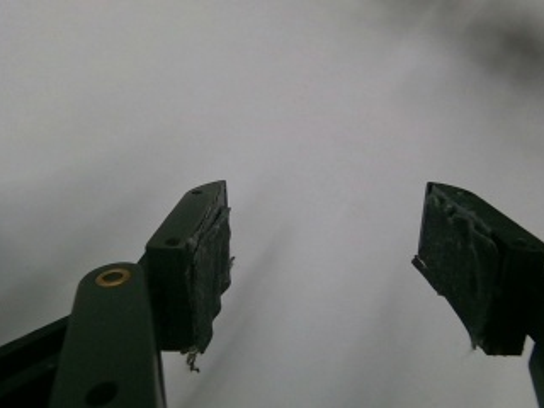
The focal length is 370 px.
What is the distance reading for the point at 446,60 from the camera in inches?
9.69

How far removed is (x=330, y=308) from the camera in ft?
0.480

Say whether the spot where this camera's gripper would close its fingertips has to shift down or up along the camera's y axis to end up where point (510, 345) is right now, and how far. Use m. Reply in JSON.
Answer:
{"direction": "down", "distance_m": 0.024}

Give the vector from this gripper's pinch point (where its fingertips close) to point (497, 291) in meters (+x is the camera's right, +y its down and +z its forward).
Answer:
(0.030, 0.011, -0.040)

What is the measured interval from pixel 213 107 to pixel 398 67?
0.126m

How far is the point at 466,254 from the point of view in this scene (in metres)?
0.082

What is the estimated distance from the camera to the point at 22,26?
187mm

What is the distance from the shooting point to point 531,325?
0.236 feet

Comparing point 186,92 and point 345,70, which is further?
point 345,70

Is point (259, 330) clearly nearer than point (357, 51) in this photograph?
Yes

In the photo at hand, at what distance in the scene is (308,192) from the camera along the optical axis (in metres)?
0.171

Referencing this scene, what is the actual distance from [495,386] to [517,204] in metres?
0.100

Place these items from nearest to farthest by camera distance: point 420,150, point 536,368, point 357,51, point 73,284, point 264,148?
point 536,368 < point 73,284 < point 264,148 < point 420,150 < point 357,51

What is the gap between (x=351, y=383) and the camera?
0.134m

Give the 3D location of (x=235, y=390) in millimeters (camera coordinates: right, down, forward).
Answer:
(-12, 64, 126)

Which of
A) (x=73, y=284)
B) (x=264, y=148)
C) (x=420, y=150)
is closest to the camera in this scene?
(x=73, y=284)

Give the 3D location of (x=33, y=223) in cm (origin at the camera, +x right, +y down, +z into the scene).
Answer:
(-8.9, 0.7, 14.1)

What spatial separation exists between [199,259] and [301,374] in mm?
78

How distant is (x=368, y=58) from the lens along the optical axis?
0.229 metres

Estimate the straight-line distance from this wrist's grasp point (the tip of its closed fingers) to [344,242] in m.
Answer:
0.054

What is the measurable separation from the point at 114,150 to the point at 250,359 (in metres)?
0.104

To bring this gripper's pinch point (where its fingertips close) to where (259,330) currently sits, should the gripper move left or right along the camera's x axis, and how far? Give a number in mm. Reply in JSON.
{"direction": "left", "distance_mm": 20}

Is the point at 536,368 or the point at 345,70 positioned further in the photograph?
the point at 345,70

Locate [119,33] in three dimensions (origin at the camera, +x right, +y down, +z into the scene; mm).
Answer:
(-81, -91, 198)

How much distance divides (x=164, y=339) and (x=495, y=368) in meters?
0.141

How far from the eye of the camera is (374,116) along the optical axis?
20.5 cm

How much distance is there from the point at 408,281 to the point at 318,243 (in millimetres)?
43
